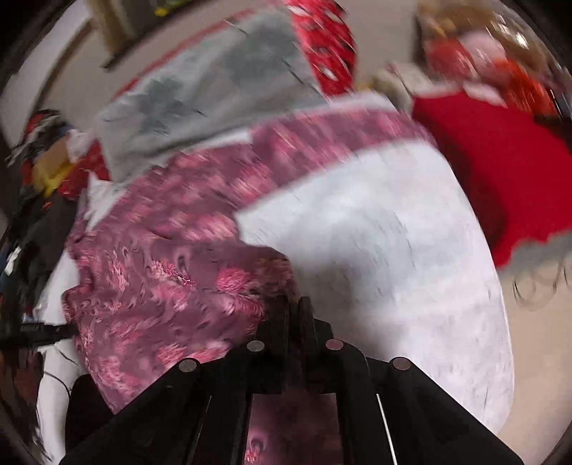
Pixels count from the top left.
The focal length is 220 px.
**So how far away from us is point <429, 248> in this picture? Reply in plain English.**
The depth is 18.5 cm.

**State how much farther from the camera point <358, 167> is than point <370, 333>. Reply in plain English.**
Point <358, 167> is farther by 9.5 cm.

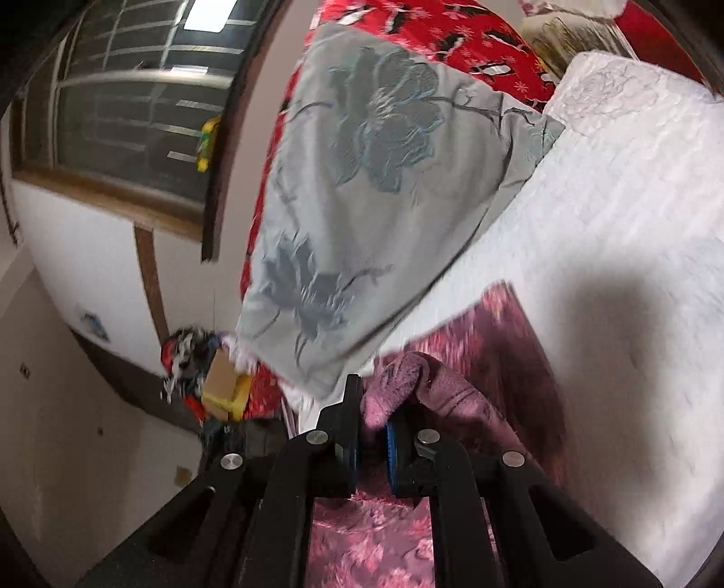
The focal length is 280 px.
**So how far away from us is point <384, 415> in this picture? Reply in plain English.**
The depth is 8.9 cm.

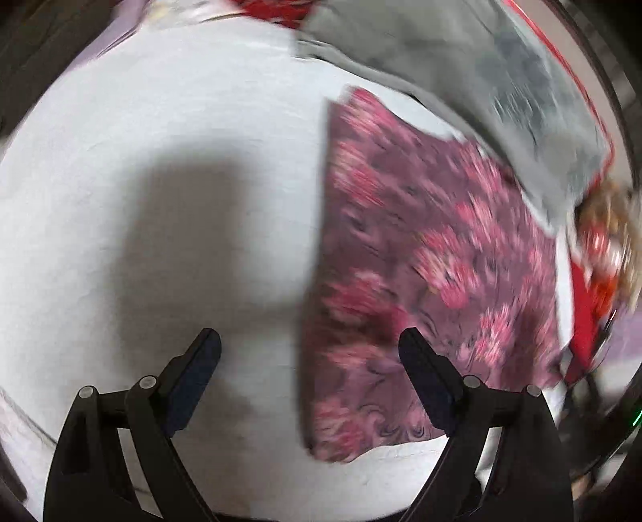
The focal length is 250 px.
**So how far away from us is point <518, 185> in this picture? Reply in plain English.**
The depth is 25.3 cm.

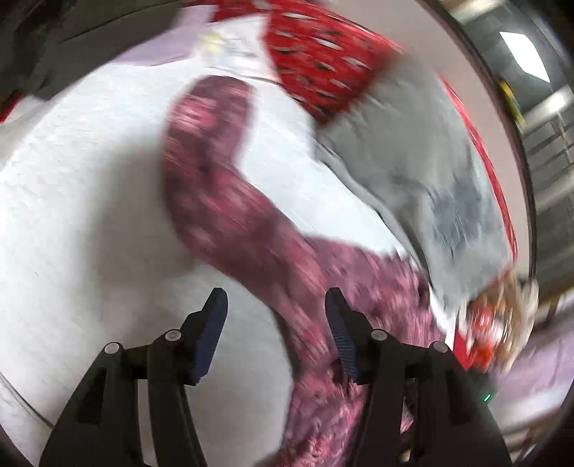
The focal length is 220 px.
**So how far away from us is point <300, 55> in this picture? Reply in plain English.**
The depth is 33.0 cm.

